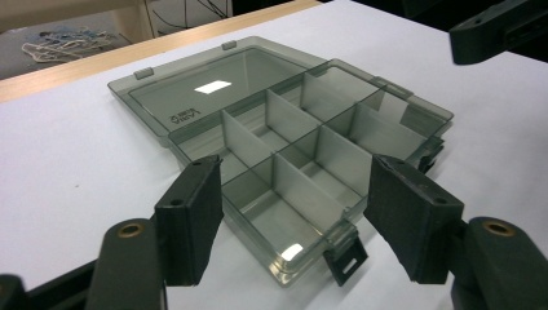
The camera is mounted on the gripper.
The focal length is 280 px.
- How far from point column 16, row 44 is point column 517, row 187?
A) 3718 millimeters
B) 1652 millimeters
C) 2479 millimeters
- C) 2479 millimeters
- Kindly provide the distance between point column 411, row 125 and point column 387, row 87.
A) 24 millimeters
B) 43 millimeters
- B) 43 millimeters
- Find the distance between point column 517, row 187 and the camera.
A) 27 millimeters
B) 114 millimeters
C) 55 millimeters
D) 237 millimeters
- D) 237 millimeters
- Estimate depth: point column 411, row 125.
A) 415 millimeters
B) 261 millimeters
- B) 261 millimeters
- Say which is more distant from the camera: point column 154, row 57 or point column 520, row 32.
A) point column 154, row 57
B) point column 520, row 32
- A) point column 154, row 57
- Is point column 387, row 87 more distant from the camera than 100 millimeters?
A) No
B) Yes
- B) Yes
- Give me the range from the camera to point column 16, row 44.
A) 601 millimeters
B) 1751 millimeters
C) 1026 millimeters
D) 2988 millimeters
- B) 1751 millimeters
- Estimate how far from the lens point column 101, row 41 is.
A) 3146 millimeters
B) 1794 millimeters
- B) 1794 millimeters
